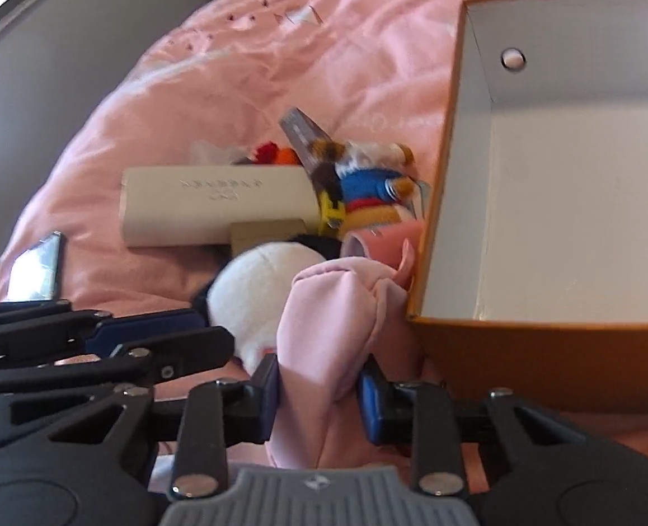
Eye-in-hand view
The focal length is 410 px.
Q1. Which object, the soft pink pouch or pixel (x=416, y=285), has more distance to the camera?
A1. It's pixel (x=416, y=285).

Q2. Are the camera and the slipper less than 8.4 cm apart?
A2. I can't answer that: there isn't a slipper in the photo.

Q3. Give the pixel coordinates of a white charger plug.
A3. This image doesn't seem to have a white charger plug in it.

Q4. Camera distance of pixel (x=397, y=97) (centimetres)?
A4. I'd say 37.1 cm.

Q5. Which sits further from the lens, pixel (x=581, y=346) or pixel (x=5, y=269)?
A5. Pixel (x=5, y=269) is the more distant one.

